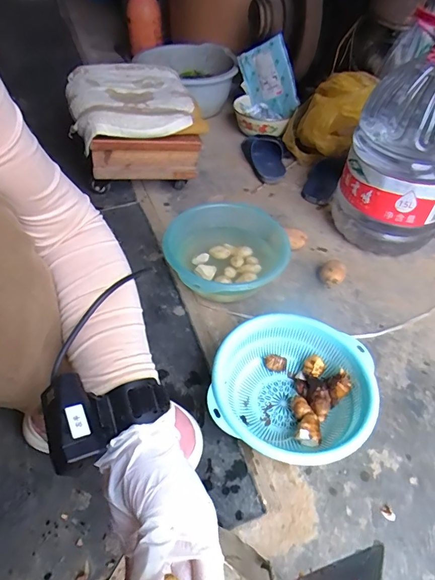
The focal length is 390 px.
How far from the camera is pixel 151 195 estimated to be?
973 mm

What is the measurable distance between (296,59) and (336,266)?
0.677 metres

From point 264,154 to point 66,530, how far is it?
956 millimetres

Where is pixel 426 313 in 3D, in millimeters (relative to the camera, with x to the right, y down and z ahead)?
(402, 46, 755)

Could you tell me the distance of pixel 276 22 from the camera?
42.04 inches

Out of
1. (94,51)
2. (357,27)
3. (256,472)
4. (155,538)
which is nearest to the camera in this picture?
(155,538)

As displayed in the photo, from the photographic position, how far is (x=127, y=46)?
1.549 meters

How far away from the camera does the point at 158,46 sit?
1426 mm

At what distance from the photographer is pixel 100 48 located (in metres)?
1.624

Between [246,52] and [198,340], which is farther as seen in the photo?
[246,52]

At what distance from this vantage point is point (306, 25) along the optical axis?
102.4cm

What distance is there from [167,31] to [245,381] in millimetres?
1363

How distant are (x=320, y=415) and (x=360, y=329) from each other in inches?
8.20

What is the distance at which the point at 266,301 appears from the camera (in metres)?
0.780

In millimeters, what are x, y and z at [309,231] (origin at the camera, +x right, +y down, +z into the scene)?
(219, -138, 930)

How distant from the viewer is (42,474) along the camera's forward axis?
1.754ft

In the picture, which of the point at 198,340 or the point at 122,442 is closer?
the point at 122,442

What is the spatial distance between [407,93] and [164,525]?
83.2 cm

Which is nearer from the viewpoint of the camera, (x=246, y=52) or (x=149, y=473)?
(x=149, y=473)

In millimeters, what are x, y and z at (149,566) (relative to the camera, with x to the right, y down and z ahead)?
(-41, 166, 236)

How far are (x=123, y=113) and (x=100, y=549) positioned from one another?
0.774 m

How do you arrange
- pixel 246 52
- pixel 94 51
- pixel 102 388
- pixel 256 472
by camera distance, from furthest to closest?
pixel 94 51 → pixel 246 52 → pixel 256 472 → pixel 102 388

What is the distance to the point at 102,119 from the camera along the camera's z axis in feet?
2.633
